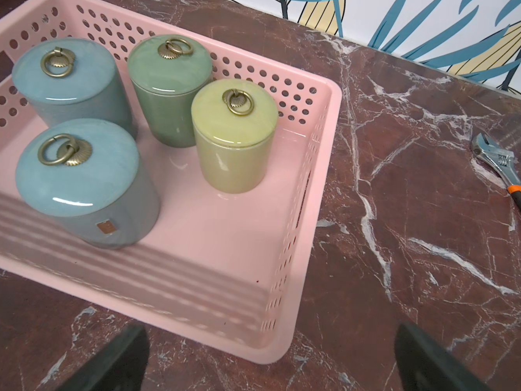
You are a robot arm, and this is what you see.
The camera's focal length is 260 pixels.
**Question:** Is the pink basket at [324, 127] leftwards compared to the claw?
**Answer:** no

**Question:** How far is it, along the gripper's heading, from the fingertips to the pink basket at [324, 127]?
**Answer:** 7.5 in

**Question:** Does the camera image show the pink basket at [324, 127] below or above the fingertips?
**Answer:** above

